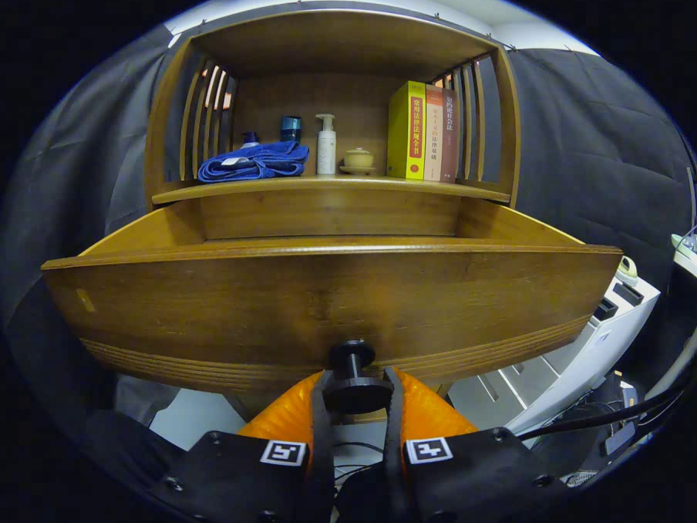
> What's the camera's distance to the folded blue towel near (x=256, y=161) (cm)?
Around 36.9cm
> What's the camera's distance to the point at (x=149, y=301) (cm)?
Around 11.4cm
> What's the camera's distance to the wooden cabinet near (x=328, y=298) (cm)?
Around 12.3cm
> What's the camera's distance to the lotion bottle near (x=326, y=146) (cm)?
Around 57.4cm
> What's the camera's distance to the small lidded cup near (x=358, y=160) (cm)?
Around 56.2cm
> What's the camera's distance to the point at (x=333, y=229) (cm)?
Around 43.3cm
